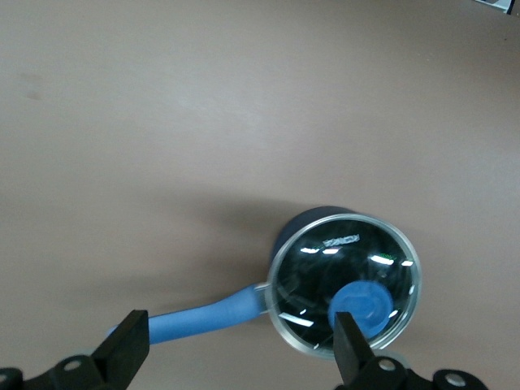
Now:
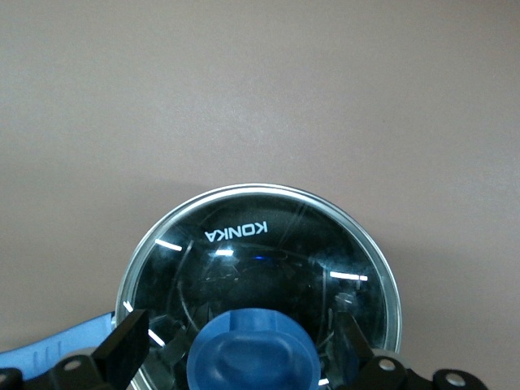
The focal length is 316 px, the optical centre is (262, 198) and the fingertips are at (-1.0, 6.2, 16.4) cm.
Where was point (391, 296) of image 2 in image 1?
[415, 275]
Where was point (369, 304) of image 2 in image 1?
[403, 275]
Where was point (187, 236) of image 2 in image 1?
[310, 240]
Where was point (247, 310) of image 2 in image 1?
[358, 282]
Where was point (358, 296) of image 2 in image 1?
[401, 274]
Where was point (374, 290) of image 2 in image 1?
[408, 271]
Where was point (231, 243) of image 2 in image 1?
[337, 247]
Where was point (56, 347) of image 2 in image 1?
[224, 309]
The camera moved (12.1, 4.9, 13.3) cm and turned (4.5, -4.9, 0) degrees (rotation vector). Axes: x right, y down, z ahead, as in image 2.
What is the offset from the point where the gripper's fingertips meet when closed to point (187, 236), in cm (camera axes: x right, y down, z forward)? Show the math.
In image 1: (310, 240)
Lens distortion: small
Without the rotation = (310, 240) rotated by (-4.5, 4.9, 0) degrees = (339, 267)
Shift in x = 339 - 187 = 152 px
Pixels from centre = 339 - 262 = 77 px
Depth = (focal length * move right - pixels from centre * move ahead) / shift = (316 * 12.1 - 77 * 13.3) / 152 = (3823.6 - 1024.1) / 152 = 2799.5 / 152 = 18.4 cm
Right of the camera = (x - centre x) * depth / focal length = (187 - 262) * 18.4 / 316 = -4.4 cm
Down from the camera = (y - centre y) * depth / focal length = (236 - 198) * 18.4 / 316 = 2.2 cm
From the fingertips = (right, down, depth) - fingertips = (-4.4, 2.2, 18.4) - (-1.0, 6.2, 16.4) = (-3.4, -4.0, 2.0) cm
Between the fingers? no
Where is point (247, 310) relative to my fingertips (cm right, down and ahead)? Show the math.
In image 1: (358, 282)
Lens distortion: small
Without the rotation = (358, 282) rotated by (-4.5, 4.9, 0) degrees = (391, 312)
Shift in x = 391 - 247 = 144 px
Pixels from centre = 391 - 262 = 129 px
Depth = (focal length * move right - pixels from centre * move ahead) / shift = (316 * 12.1 - 129 * 13.3) / 144 = (3823.6 - 1715.7) / 144 = 2107.9 / 144 = 14.6 cm
Right of the camera = (x - centre x) * depth / focal length = (247 - 262) * 14.6 / 316 = -0.7 cm
Down from the camera = (y - centre y) * depth / focal length = (310 - 198) * 14.6 / 316 = 5.2 cm
From the fingertips = (right, down, depth) - fingertips = (-0.7, 5.2, 14.6) - (-1.0, 6.2, 16.4) = (0.3, -1.0, -1.8) cm
Between the fingers? maybe
